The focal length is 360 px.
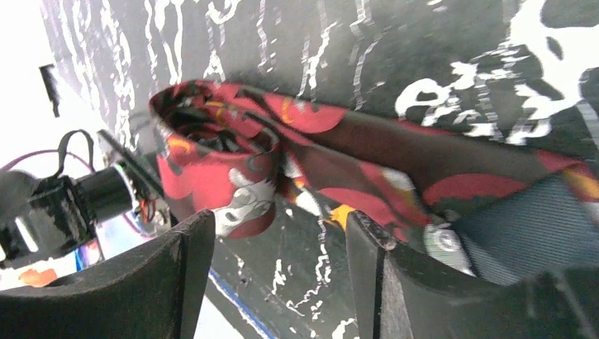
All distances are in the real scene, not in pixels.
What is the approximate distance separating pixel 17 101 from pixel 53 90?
2.16 inches

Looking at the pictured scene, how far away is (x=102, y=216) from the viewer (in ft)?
1.385

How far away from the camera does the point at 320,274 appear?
0.244 meters

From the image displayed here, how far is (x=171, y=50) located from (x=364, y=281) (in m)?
0.242

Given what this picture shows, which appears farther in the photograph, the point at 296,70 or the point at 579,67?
the point at 296,70

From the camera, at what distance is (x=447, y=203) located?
0.489 feet

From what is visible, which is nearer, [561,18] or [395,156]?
[561,18]

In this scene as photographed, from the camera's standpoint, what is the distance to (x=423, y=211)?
15.4cm

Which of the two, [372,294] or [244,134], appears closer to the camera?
[372,294]

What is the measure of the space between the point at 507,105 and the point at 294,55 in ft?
0.347

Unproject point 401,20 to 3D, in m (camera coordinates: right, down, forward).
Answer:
(0.041, -0.059, 0.142)

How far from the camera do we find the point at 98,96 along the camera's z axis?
0.449m

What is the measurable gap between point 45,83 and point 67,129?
0.086 metres

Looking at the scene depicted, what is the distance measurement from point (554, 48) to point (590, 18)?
0.035ft

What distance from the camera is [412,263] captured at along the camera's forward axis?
0.087 metres

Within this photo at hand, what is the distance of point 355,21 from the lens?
0.514 feet

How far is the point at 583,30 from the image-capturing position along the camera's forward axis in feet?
0.344

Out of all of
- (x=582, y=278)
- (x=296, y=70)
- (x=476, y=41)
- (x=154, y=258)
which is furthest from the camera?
(x=296, y=70)

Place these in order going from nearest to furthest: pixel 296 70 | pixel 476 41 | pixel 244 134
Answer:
pixel 476 41 < pixel 296 70 < pixel 244 134

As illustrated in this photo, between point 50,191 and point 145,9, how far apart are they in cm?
22.3

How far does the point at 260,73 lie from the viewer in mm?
213

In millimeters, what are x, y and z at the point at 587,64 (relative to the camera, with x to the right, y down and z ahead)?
(86, -31, 107)

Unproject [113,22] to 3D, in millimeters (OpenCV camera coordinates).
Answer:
(-175, -139, 336)
